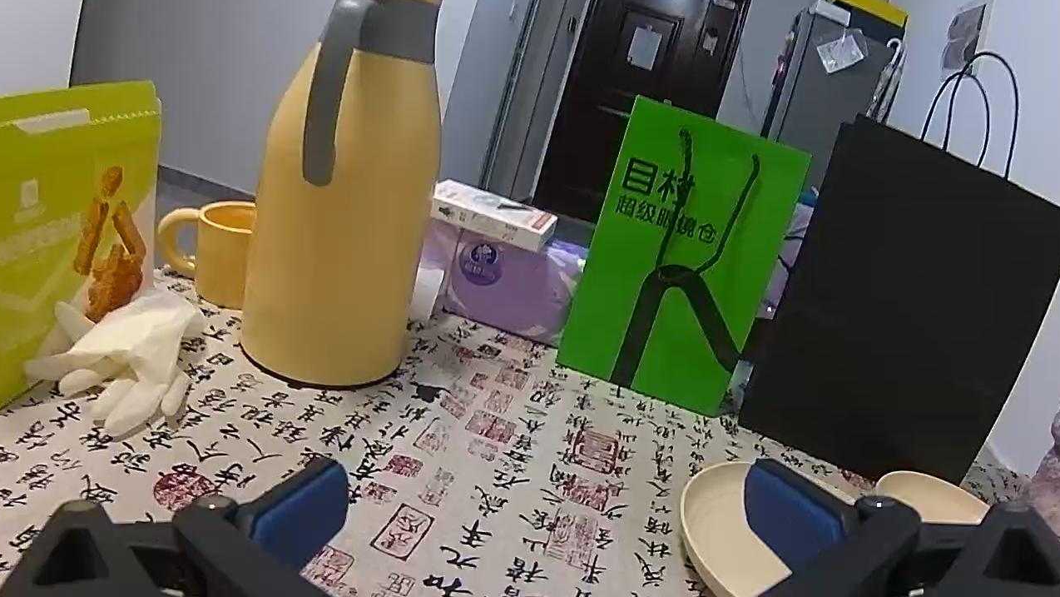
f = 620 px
1. If the green bag seen at (701,199) gets towed away from the middle of the image, which side goes last, right or left?
Left.
2. To centre the yellow jug in a zoomed-in view, which direction should the view window pan, left or right?
Left.
